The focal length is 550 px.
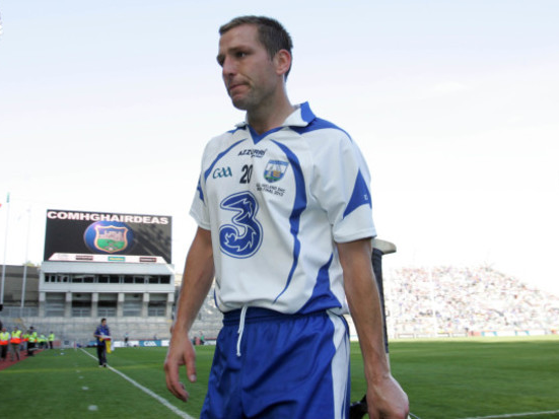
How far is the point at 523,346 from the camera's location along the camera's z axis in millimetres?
27543

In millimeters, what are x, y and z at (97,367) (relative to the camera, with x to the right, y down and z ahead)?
(-6361, 5541, 19112)

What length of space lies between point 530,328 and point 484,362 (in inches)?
1709

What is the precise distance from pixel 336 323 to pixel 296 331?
0.45 feet

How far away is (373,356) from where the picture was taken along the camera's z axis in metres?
1.60

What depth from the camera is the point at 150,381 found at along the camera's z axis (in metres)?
13.2

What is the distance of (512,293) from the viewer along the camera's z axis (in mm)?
63410

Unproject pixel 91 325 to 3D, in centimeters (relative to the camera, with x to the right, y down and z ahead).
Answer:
(-1927, 1186, 5601)

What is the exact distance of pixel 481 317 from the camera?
5848 cm

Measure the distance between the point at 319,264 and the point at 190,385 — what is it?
34.9ft

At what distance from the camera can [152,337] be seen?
2193 inches

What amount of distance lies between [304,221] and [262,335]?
0.38 metres

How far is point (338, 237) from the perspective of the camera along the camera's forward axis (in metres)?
1.67

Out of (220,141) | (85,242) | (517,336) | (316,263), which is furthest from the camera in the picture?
(85,242)

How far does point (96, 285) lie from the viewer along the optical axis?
59.4 meters

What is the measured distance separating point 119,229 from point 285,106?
5863 cm

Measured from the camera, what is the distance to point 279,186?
68.5 inches

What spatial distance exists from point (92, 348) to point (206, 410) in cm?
4830

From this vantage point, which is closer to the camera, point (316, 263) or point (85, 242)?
point (316, 263)

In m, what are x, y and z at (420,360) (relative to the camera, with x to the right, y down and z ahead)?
(4.85, 5.19, 18.80)

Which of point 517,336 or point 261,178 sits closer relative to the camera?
point 261,178

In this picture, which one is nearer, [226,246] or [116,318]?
[226,246]

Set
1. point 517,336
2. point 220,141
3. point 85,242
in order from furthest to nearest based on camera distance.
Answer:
point 85,242, point 517,336, point 220,141
